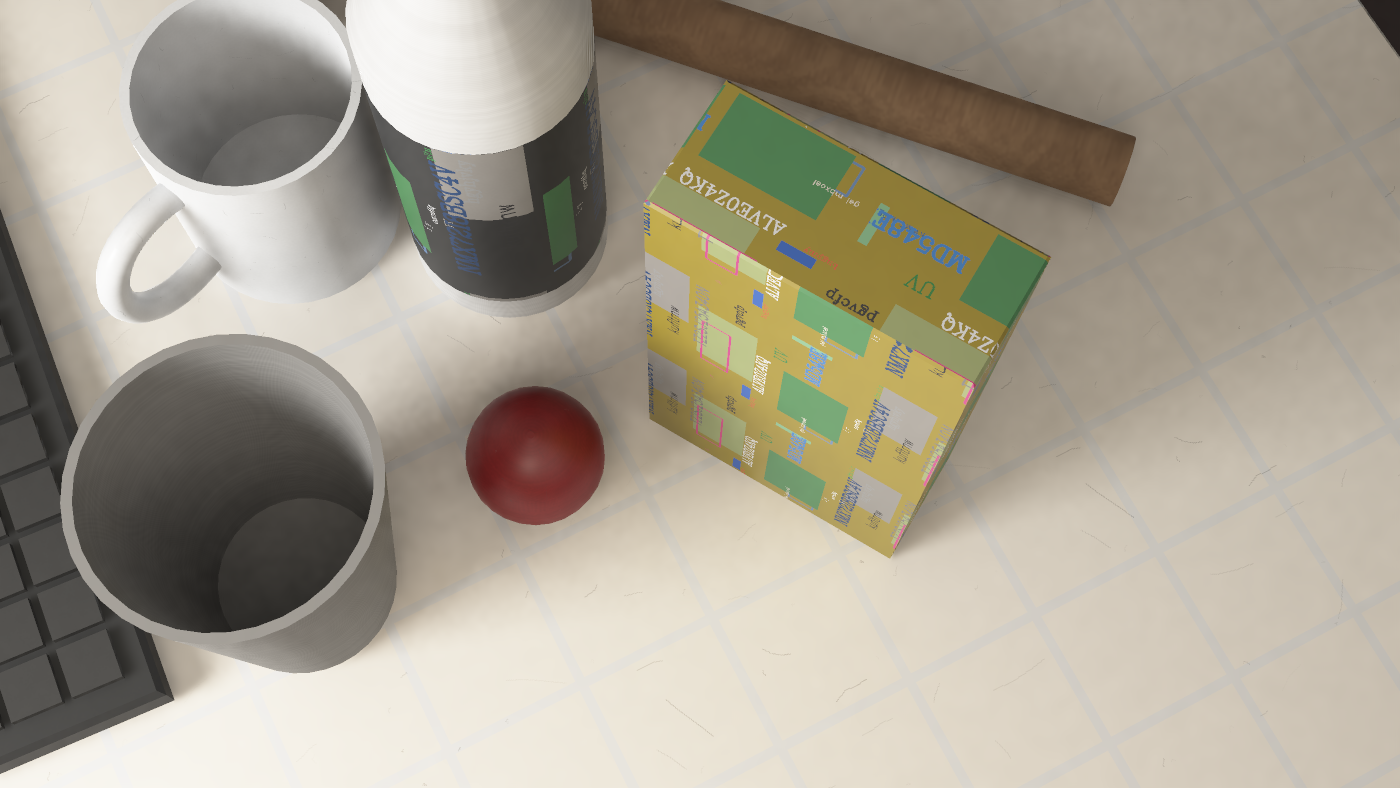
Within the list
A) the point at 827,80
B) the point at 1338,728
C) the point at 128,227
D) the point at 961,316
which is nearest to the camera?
the point at 961,316

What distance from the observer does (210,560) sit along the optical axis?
1.893 feet

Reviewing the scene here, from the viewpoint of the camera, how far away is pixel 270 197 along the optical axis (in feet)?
1.777

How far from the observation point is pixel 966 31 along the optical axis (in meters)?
0.656

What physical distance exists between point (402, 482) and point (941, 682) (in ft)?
0.607

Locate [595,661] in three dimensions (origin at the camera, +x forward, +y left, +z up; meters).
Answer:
(0.582, 0.033, -0.085)

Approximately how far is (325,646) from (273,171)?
0.598ft

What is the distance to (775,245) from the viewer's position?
44.2 centimetres

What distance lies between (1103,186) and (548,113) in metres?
0.214

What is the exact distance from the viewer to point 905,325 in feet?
1.429

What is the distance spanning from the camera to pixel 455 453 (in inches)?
23.74

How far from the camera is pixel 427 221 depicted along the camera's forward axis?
1.834ft

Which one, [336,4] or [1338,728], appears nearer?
[1338,728]

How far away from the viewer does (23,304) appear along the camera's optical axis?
1.977 ft

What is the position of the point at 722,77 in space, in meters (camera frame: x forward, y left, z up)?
(0.639, -0.008, 0.110)

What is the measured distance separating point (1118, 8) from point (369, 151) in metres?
0.276
